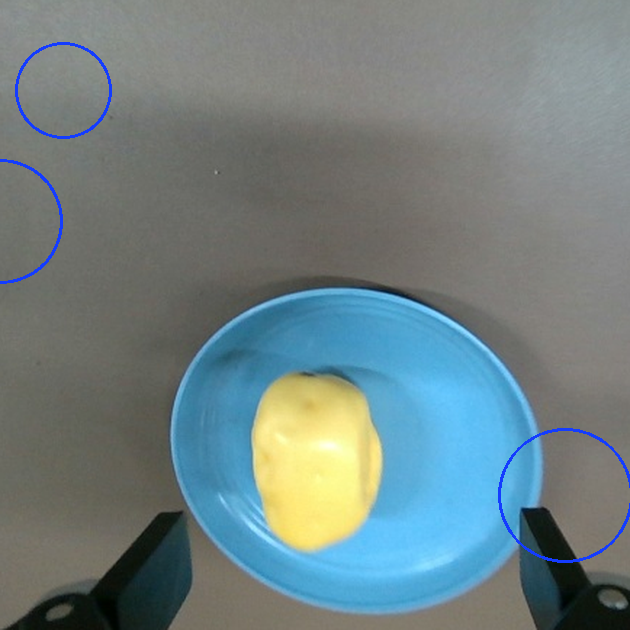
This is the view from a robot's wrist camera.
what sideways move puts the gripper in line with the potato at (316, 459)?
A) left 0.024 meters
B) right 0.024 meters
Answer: A)
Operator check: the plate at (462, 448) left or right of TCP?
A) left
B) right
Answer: B)
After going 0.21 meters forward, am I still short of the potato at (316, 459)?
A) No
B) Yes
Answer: A)
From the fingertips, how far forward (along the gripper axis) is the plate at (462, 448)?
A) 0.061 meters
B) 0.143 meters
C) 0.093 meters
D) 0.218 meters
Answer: B)
